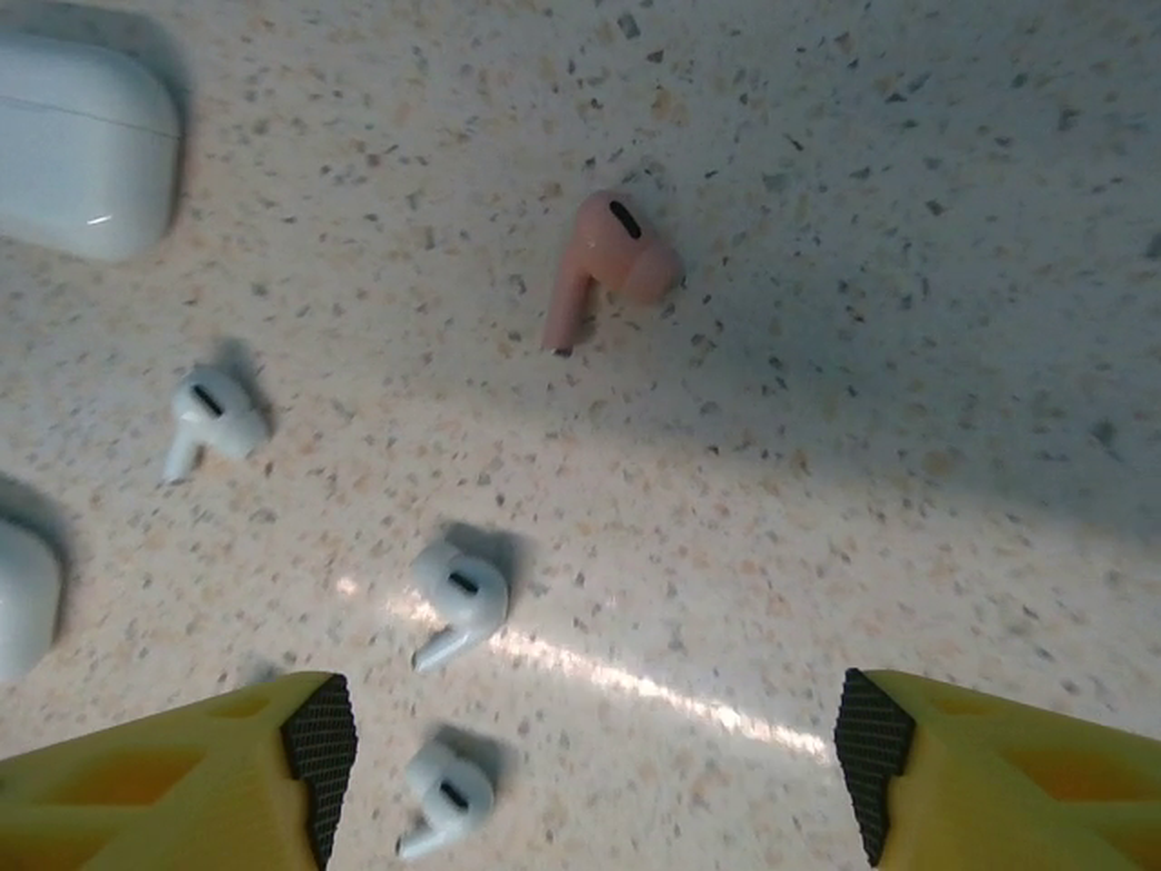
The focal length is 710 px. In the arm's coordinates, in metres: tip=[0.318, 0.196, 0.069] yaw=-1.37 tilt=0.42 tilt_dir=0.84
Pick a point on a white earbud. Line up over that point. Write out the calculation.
White earbud: at (465, 588)
Spot straight below the gripper: (663, 577)
Offset right in the picture ≈ -0.039 m
Offset up in the picture ≈ -0.001 m
Picture right, in the arm's axes = (cos(yaw), sin(yaw)) = (cos(-1.37), sin(-1.37)) = (0.199, -0.980)
Picture up, in the arm's axes = (-sin(yaw), cos(yaw)) = (0.980, 0.199)
Move = offset right × picture right + offset up × picture up = -0.039 × (0.199, -0.980) + (-0.001) × (0.980, 0.199) = (-0.009, 0.038) m
New position = tip + move = (0.318, 0.196) + (-0.009, 0.038) = (0.309, 0.234) m
Distance to move = √((-0.009)² + 0.038²) = 0.039 m
Lined up before moving (within 0.02 m)? 0.039 ≥ 0.02, so no
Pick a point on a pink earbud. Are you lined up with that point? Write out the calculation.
Pink earbud: at (614, 249)
Spot straight below the gripper: (663, 577)
Offset right in the picture ≈ -0.006 m
Offset up in the picture ≈ 0.064 m
Picture right, in the arm's axes = (cos(yaw), sin(yaw)) = (cos(-1.37), sin(-1.37)) = (0.199, -0.980)
Picture up, in the arm's axes = (-sin(yaw), cos(yaw)) = (0.980, 0.199)
Move = offset right × picture right + offset up × picture up = -0.006 × (0.199, -0.980) + 0.064 × (0.980, 0.199) = (0.062, 0.019) m
New position = tip + move = (0.318, 0.196) + (0.062, 0.019) = (0.380, 0.215) m
Distance to move = √(0.062² + 0.019²) = 0.065 m
Lined up (within 0.02 m)? 0.065 ≥ 0.02, so no
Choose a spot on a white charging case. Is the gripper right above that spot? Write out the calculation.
White charging case: at (91, 131)
Spot straight below the gripper: (663, 577)
Offset right in the picture ≈ -0.116 m
Offset up in the picture ≈ 0.093 m
Picture right, in the arm's axes = (cos(yaw), sin(yaw)) = (cos(-1.37), sin(-1.37)) = (0.199, -0.980)
Picture up, in the arm's axes = (-sin(yaw), cos(yaw)) = (0.980, 0.199)
Move = offset right × picture right + offset up × picture up = -0.116 × (0.199, -0.980) + 0.093 × (0.980, 0.199) = (0.068, 0.132) m
New position = tip + move = (0.318, 0.196) + (0.068, 0.132) = (0.386, 0.328) m
Distance to move = √(0.068² + 0.132²) = 0.148 m
Lined up (within 0.02 m)? 0.148 ≥ 0.02, so no
